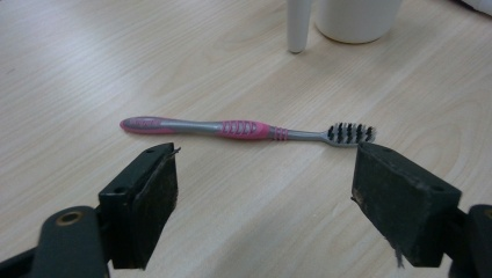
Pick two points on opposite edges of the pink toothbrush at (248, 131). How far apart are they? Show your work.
Real span ≈ 18.4 cm
Edge pixels: (122, 128), (373, 135)
Apparent span = √((373 − 122)² + (135 − 128)²) = 251 px
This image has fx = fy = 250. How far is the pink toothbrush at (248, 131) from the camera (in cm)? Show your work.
Distance = focal length × real span / apparent span = 250 × 18.4 / 251 = 18.3 cm
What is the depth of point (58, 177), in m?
0.18
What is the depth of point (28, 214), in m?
0.17
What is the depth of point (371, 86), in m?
0.20
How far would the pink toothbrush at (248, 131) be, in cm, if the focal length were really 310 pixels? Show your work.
Distance = focal length × real span / apparent span = 310 × 18.4 / 251 = 22.7 cm
